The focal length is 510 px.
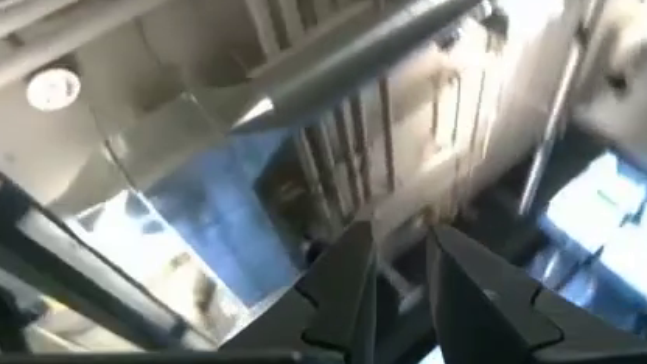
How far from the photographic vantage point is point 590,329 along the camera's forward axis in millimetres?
63

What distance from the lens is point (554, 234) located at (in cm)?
338.8

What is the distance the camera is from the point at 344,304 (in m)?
0.069

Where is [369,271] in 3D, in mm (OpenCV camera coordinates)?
(8, 15, 85)

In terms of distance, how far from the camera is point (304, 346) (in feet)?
0.194

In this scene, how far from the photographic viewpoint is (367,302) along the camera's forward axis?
75mm

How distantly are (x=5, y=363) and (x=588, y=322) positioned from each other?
0.063 meters

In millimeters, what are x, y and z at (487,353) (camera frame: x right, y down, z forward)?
(25, 26, 75)

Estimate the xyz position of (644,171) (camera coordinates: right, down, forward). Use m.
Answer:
(2.186, -0.066, 3.260)

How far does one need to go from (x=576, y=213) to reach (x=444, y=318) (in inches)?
146.39

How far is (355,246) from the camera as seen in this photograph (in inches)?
3.60

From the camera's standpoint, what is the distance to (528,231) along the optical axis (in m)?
3.419

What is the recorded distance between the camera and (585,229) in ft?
11.011

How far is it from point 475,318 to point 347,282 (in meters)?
0.022

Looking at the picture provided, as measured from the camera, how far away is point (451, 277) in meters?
0.090
